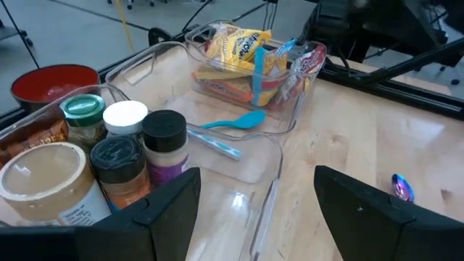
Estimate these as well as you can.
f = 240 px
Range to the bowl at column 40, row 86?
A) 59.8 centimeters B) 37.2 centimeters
B
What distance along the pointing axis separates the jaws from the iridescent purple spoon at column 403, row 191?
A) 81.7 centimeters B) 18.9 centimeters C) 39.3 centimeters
B
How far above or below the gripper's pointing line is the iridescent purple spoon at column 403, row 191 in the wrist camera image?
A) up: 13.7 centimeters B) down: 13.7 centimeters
B
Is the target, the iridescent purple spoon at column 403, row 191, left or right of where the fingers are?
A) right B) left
A
